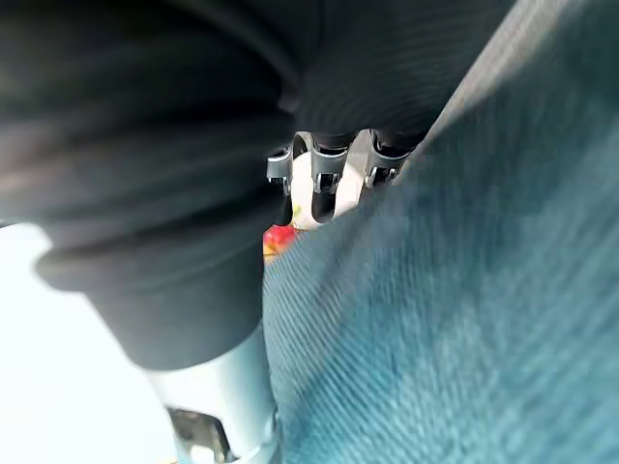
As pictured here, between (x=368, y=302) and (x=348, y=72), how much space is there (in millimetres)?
58

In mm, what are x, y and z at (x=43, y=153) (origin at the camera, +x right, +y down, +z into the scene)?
(-37, -13, 42)

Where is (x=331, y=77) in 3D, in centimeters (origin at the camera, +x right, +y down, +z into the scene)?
(0.7, -3.8, 6.7)

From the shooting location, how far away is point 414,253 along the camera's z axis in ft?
0.244

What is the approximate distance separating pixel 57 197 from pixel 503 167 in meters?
0.087

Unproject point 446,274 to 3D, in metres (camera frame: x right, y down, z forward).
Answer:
(0.033, 0.007, 0.067)

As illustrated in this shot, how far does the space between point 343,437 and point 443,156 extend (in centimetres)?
7.9

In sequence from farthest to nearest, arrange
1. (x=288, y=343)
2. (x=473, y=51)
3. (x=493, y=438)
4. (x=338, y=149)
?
(x=338, y=149), (x=288, y=343), (x=473, y=51), (x=493, y=438)

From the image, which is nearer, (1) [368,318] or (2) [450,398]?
(2) [450,398]

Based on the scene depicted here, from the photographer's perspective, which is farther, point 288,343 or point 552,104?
point 288,343

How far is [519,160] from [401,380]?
0.054 metres

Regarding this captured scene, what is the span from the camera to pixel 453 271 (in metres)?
0.066

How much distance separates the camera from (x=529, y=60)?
66 mm

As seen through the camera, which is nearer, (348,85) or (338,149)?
(348,85)

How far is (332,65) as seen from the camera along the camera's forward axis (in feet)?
0.209

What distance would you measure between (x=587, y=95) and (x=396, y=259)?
0.166 feet

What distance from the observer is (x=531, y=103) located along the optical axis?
0.211 feet

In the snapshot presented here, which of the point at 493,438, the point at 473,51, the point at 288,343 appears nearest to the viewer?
the point at 493,438

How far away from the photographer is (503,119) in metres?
0.069

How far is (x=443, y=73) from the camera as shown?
0.073m

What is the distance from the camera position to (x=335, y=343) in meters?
0.086

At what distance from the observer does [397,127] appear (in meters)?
0.093

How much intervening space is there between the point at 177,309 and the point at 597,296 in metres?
0.075
